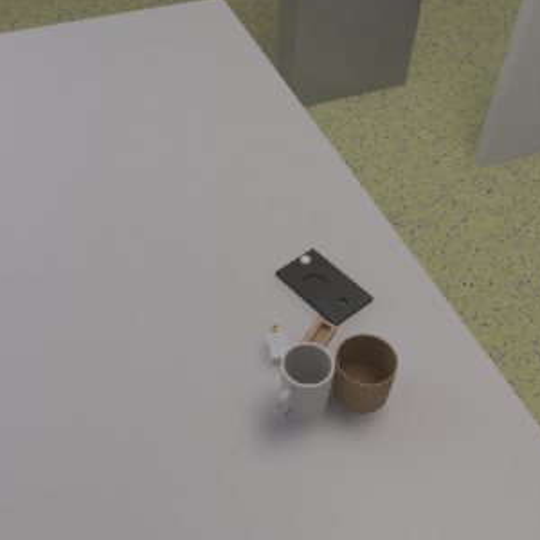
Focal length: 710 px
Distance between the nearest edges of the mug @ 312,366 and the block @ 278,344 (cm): 3.2 cm
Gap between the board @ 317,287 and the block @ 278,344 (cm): 7.3 cm
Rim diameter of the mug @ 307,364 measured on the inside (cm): 6.4 cm
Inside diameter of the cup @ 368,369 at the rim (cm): 8.1 cm
